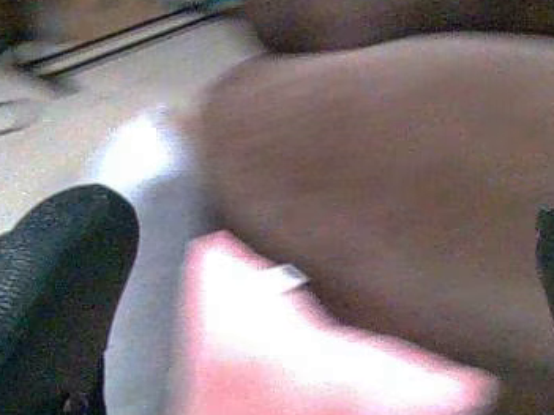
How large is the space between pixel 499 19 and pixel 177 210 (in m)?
0.51

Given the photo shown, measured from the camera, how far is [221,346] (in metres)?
0.52

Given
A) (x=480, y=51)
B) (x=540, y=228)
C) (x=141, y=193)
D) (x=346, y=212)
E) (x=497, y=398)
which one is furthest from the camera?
(x=480, y=51)

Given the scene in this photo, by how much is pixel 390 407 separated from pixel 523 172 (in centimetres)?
22.5

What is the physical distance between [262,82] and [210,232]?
219mm

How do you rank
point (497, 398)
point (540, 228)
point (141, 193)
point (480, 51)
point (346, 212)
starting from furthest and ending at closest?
point (480, 51)
point (141, 193)
point (346, 212)
point (497, 398)
point (540, 228)

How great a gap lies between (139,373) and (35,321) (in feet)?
2.20

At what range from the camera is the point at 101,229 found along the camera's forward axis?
85mm

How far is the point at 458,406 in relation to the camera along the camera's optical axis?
1.370 ft

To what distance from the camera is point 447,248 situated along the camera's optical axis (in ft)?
1.59

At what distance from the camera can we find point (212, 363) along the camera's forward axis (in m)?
0.53

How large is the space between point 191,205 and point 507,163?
30.8 centimetres

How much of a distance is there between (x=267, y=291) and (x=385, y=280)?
0.10 m

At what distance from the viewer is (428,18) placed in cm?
86.9

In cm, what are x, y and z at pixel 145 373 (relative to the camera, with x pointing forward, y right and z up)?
(70.7, -14.2, -17.9)

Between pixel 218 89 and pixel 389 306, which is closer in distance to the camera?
pixel 389 306

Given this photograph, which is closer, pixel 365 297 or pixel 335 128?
pixel 365 297

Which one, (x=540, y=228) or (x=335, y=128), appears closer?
(x=540, y=228)

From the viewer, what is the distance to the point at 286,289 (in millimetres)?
531

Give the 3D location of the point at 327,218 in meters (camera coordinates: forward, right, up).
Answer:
(0.539, 0.042, -0.009)

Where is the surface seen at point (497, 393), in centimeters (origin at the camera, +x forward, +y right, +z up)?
(45.4, 15.5, -13.1)

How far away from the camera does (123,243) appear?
94 millimetres

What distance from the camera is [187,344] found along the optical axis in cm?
56.1
